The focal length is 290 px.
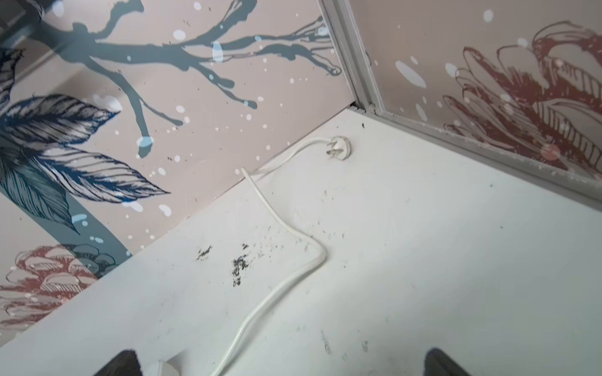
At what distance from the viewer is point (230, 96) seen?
0.54 metres

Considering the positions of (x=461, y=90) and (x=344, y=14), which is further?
(x=344, y=14)

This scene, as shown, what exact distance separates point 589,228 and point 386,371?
0.559 ft

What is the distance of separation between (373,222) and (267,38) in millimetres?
376

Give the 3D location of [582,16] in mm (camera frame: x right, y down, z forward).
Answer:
(196, -112, 220)

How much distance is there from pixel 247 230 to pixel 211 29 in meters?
0.33

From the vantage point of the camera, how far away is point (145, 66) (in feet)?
1.56

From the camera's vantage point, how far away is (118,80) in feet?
1.55

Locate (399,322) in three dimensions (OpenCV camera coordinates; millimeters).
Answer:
(75, 97, 223)

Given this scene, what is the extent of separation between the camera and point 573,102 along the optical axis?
10.29 inches

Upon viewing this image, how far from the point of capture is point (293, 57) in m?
0.54

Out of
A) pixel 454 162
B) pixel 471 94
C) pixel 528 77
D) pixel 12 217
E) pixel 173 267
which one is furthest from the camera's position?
pixel 12 217

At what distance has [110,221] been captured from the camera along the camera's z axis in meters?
0.55

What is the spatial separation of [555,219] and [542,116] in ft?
0.37

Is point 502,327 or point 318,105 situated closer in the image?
point 502,327

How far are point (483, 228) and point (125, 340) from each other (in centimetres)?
42.6

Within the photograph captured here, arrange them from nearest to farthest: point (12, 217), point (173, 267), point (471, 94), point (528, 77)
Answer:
point (528, 77) → point (471, 94) → point (173, 267) → point (12, 217)

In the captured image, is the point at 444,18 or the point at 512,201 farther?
the point at 444,18

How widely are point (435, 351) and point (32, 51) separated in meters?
0.62

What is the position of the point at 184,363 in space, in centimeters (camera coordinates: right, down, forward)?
(-12.2, 17.1, 28.2)

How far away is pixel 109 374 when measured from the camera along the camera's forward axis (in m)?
0.07

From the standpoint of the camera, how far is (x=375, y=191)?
1.141 feet

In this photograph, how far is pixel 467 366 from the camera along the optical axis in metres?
0.18
